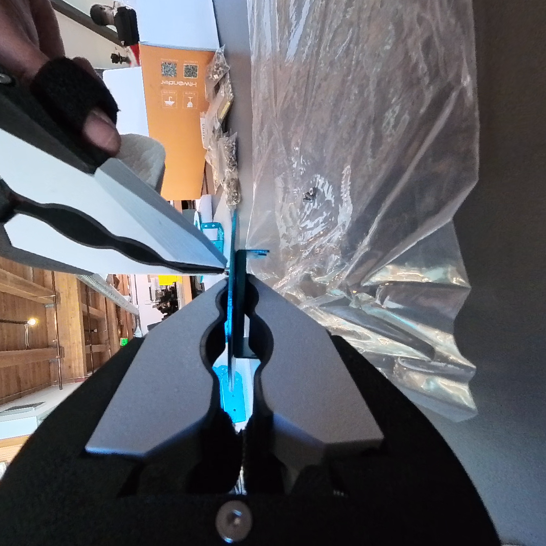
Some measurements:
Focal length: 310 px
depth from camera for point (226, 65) ~34.5 cm
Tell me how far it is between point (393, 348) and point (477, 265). ~4.5 cm
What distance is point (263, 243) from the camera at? ~26.0 cm
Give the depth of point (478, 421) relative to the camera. ~9.5 cm
